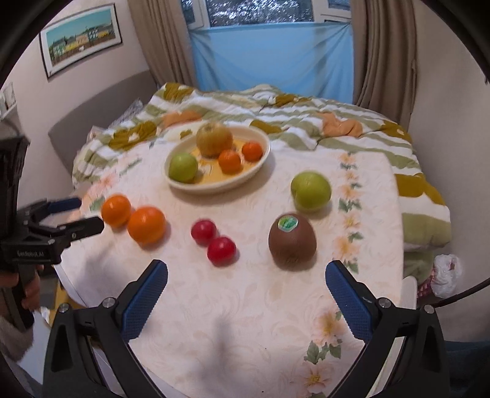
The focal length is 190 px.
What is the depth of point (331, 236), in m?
0.221
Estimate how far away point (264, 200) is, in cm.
27.4
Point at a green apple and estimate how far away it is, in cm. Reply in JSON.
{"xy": [311, 191], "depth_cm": 22.1}
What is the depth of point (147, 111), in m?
1.017
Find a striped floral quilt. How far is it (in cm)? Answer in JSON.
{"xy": [306, 122], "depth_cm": 69.3}
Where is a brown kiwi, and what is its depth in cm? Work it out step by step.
Pixel: (292, 240)
Edges: (268, 246), (315, 234)
Size in pixels = √((315 - 268)² + (246 - 234)²) = 49 px
True size ≈ 5.1 cm
Depth = focal length · true size / size in pixels = 190 · 5.1 / 49 = 19.8 cm
